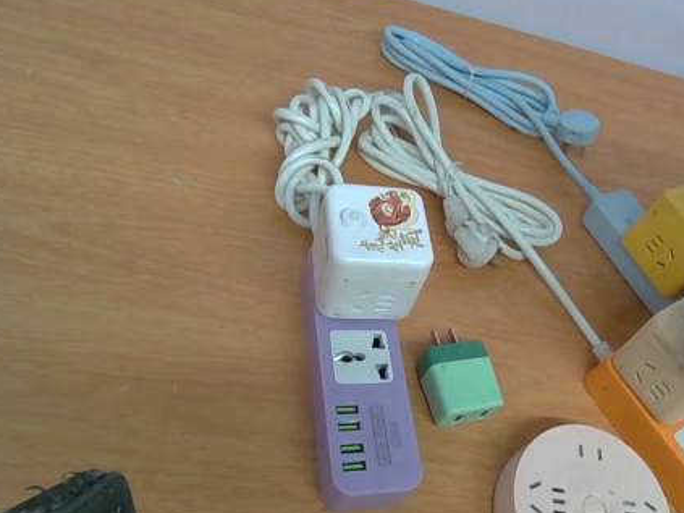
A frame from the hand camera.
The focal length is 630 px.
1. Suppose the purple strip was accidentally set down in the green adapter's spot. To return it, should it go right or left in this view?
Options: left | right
left
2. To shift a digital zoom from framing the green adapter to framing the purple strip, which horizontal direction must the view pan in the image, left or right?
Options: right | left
left
